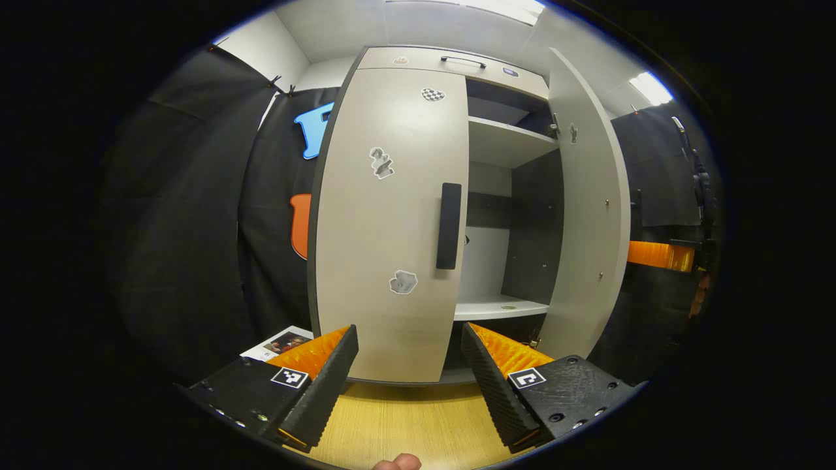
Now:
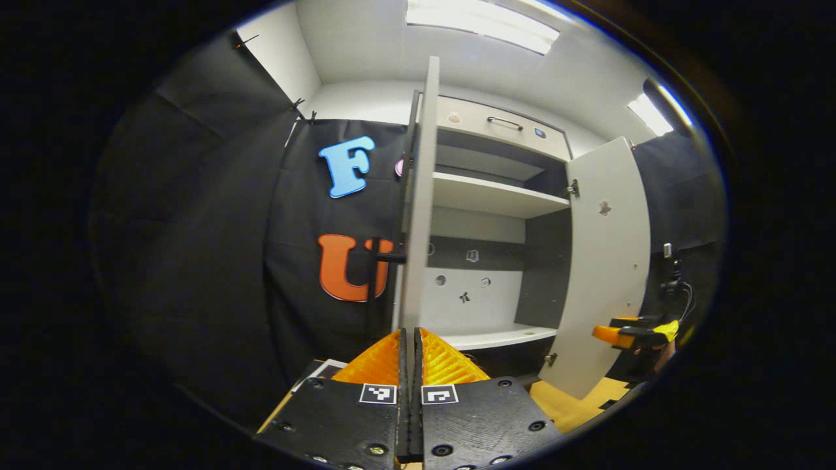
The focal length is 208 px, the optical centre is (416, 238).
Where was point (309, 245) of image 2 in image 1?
[282, 206]
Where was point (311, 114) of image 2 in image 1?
[289, 88]
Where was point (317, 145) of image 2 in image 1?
[294, 113]
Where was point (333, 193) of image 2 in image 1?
[306, 155]
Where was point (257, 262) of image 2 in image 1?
[235, 228]
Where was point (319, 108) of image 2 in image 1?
[301, 83]
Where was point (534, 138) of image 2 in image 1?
[503, 76]
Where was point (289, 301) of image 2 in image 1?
[266, 266]
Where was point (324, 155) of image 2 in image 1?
[299, 121]
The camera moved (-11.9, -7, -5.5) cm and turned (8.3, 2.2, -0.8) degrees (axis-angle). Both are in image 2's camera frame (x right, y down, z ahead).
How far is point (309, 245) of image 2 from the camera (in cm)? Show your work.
Match in image 1: (282, 206)
Lens distortion: too large to triangulate
Estimated depth ~ 69.0 cm
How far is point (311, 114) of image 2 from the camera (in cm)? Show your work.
Match in image 1: (289, 88)
Lens distortion: too large to triangulate
Estimated depth ~ 76.2 cm
